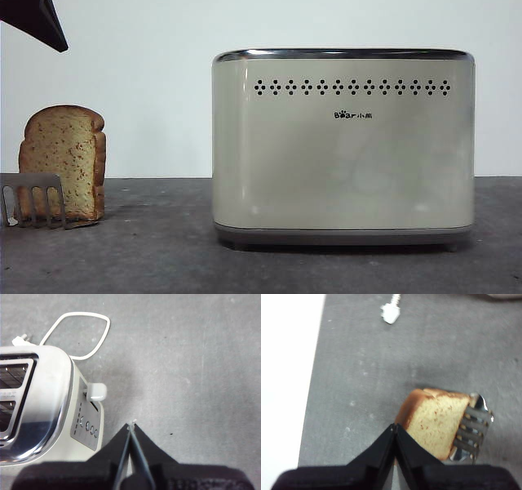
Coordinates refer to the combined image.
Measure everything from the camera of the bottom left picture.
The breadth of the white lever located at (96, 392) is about 0.03 metres.
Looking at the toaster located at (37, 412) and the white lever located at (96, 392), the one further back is the white lever.
